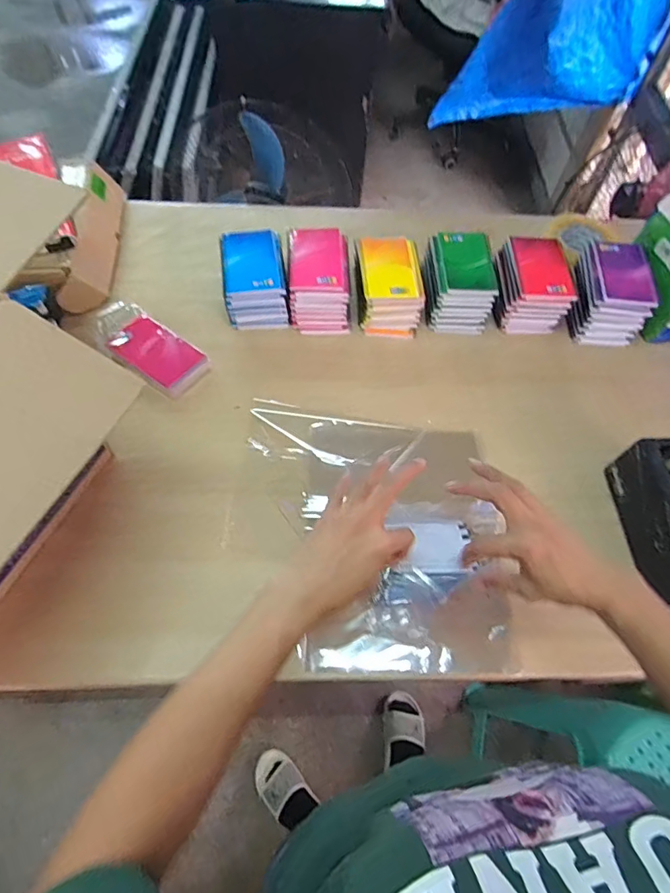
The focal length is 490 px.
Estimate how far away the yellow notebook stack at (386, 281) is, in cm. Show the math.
Edge pixels: (388, 237), (394, 337)
True span ≈ 16.8 cm
Span in the image = √((394 − 388)² + (337 − 237)²) = 100 px
Distance from the camera = focal length × true span ÷ span in the image = 490 × 16.8 ÷ 100 = 82.3 cm
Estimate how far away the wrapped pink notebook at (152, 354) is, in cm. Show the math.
Edge pixels: (98, 313), (195, 381)
True span ≈ 18.5 cm
Span in the image = √((195 − 98)² + (381 − 313)²) = 118 px
Distance from the camera = focal length × true span ÷ span in the image = 490 × 18.5 ÷ 118 = 76.8 cm
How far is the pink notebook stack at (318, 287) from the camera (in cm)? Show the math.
Edge pixels: (316, 228), (321, 334)
True span ≈ 17.8 cm
Span in the image = √((321 − 316)² + (334 − 228)²) = 106 px
Distance from the camera = focal length × true span ÷ span in the image = 490 × 17.8 ÷ 106 = 82.3 cm
